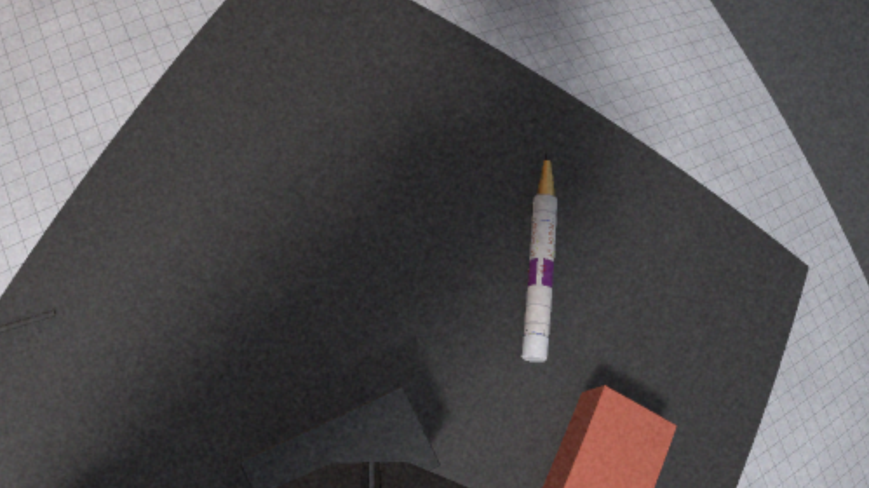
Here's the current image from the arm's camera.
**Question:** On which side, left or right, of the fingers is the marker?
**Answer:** Right.

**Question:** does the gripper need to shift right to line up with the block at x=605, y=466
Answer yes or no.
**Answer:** Yes.

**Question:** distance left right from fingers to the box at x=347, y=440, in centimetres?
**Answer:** Left 1.0 centimeters.

